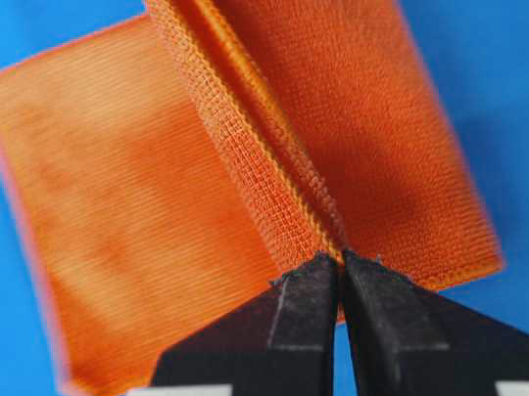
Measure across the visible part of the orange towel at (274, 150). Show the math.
Real size ≈ 16.6 cm
Edges: (22, 233), (436, 98)
Size in pixels = √((436 − 22)² + (233 − 98)²) = 435 px
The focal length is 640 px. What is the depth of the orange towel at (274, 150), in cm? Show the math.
Distance from the camera = focal length × real size / size in pixels = 640 × 16.6 / 435 = 24.4 cm
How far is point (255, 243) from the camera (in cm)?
23.5
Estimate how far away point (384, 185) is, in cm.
21.9
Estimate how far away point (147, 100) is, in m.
0.245
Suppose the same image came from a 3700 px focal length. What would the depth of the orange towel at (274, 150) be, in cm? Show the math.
Distance from the camera = focal length × real size / size in pixels = 3700 × 16.6 / 435 = 141.2 cm
